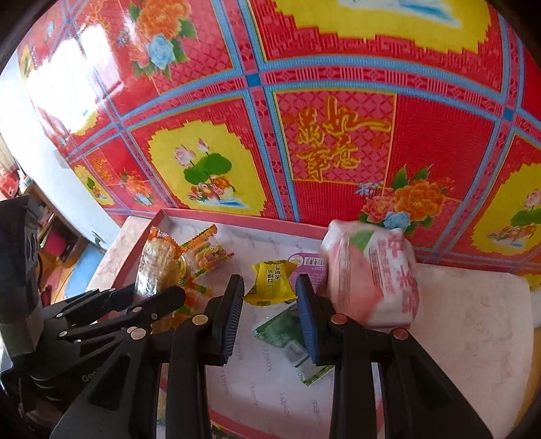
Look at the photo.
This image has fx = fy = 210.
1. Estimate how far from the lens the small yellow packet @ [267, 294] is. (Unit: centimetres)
11.5
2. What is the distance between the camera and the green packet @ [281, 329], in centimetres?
12.0
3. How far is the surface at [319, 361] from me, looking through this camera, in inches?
2.5
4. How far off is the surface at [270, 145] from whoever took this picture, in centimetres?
12.7
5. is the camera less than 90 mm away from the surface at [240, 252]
No.
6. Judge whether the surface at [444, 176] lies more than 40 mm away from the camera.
Yes.
